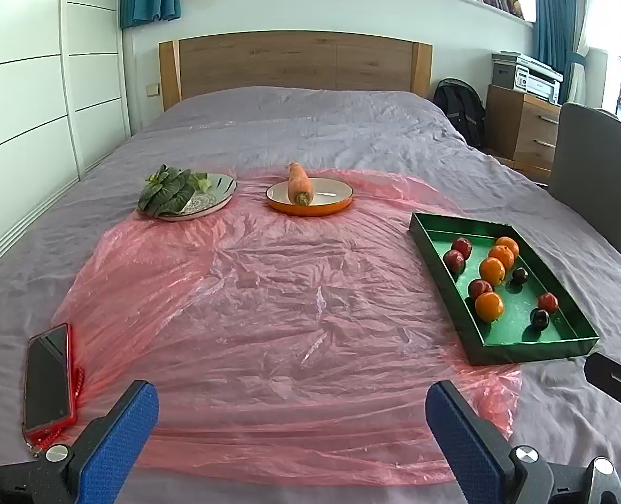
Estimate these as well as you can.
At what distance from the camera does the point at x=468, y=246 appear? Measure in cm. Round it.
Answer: The point at x=468, y=246 sits about 47 centimetres away.
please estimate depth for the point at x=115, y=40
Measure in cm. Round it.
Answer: Around 140 centimetres.
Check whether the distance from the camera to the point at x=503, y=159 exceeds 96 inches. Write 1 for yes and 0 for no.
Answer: 0
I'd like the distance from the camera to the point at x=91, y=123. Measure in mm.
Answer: Roughly 1301 millimetres.
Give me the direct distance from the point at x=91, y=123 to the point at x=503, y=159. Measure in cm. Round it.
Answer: Straight line: 224 centimetres.
